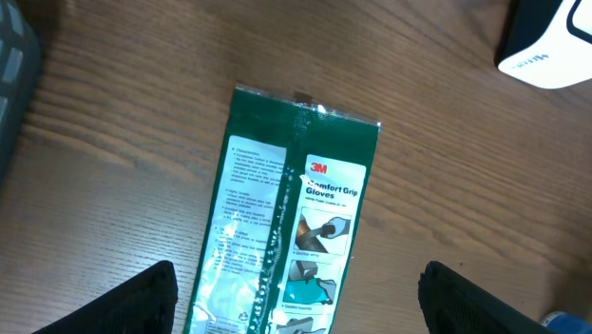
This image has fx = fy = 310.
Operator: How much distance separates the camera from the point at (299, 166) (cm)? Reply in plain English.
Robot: It's 27.6 centimeters away.
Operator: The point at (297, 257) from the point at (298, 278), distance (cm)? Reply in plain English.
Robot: Roughly 1.9 centimeters.
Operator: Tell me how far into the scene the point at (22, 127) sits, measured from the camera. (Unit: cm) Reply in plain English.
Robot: That's 23.7 centimeters.
